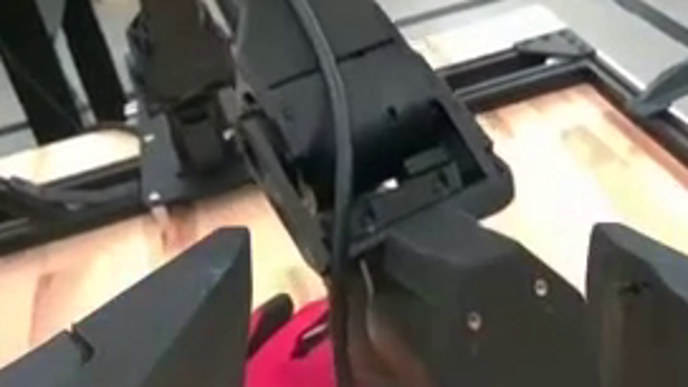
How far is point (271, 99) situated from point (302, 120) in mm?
14

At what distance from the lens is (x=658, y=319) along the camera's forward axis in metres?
0.087

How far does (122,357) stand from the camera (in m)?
0.068

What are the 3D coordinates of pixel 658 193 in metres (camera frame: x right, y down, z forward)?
(0.241, -0.001, 0.626)

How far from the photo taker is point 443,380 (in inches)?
9.62

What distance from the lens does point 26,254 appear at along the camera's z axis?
71.7 cm

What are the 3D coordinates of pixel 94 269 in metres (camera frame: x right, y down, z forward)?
(-0.205, 0.061, 0.681)

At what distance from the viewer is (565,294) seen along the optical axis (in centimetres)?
25.3

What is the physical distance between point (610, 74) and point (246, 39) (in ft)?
1.733

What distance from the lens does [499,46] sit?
842 millimetres

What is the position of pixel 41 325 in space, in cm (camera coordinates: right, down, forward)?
(-23.1, 9.9, 63.5)

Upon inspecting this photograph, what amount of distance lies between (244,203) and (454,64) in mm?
262

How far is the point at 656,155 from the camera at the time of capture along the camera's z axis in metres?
0.663

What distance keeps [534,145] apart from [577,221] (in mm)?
108

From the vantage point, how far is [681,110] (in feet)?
2.290

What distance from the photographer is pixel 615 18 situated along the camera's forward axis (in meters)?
2.701

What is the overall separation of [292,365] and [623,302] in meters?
0.400
